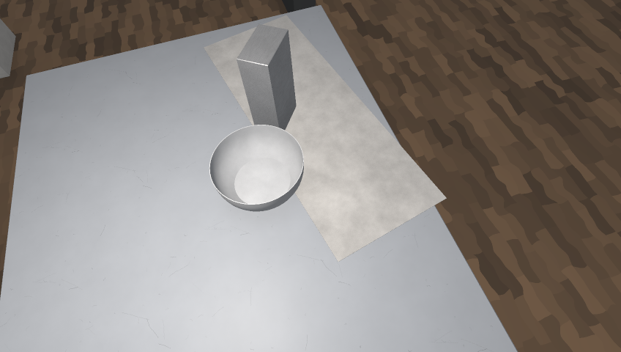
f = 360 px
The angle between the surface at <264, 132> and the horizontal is 83 deg.
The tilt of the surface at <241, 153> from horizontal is 54 deg.
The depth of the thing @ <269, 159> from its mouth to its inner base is 0.06 m.
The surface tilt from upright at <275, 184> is 90 deg.
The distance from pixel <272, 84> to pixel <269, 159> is 0.15 m.
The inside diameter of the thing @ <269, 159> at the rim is 0.16 m.
